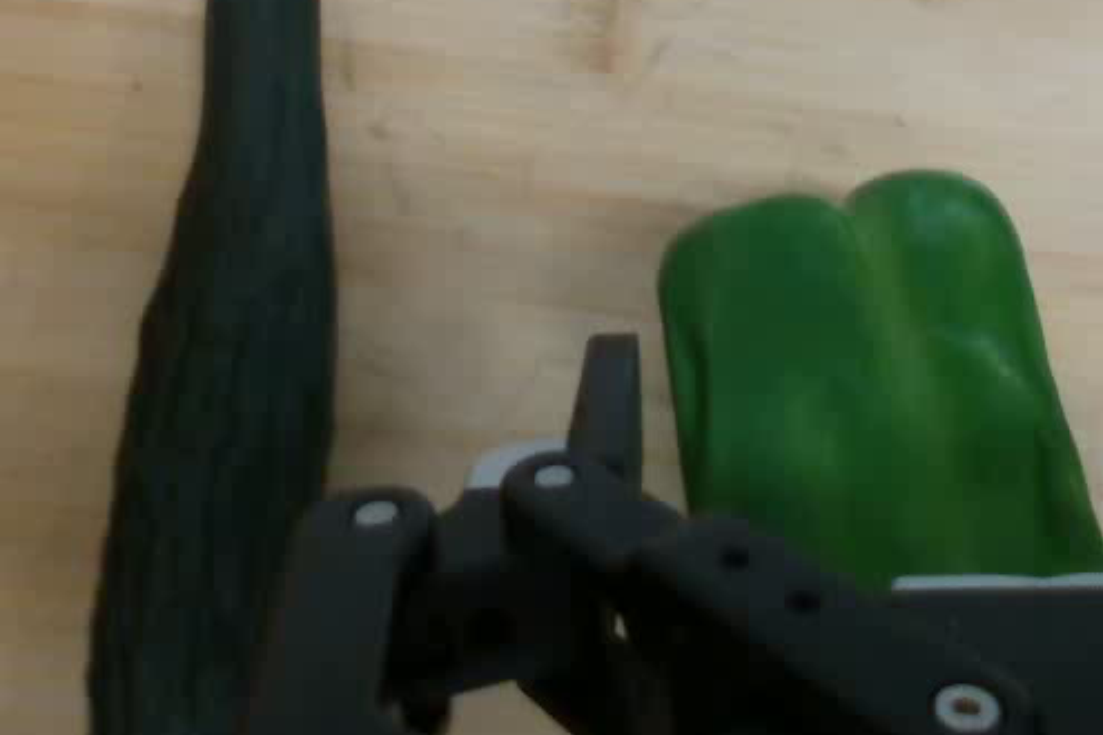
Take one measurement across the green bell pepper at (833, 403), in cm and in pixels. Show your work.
Physical size ≈ 5.9 cm
Edge pixels: (678, 434), (1048, 362)
Size in the image = √((1048 − 678)² + (434 − 362)²) = 377 px
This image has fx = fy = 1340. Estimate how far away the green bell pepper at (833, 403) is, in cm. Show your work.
Distance = focal length × physical size ÷ size in the image = 1340 × 5.9 ÷ 377 = 21.0 cm
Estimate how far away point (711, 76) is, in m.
0.275
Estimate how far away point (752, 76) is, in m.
0.275
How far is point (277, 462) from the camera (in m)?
0.229
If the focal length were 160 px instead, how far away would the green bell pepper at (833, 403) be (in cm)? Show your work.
Distance = focal length × physical size ÷ size in the image = 160 × 5.9 ÷ 377 = 2.5 cm
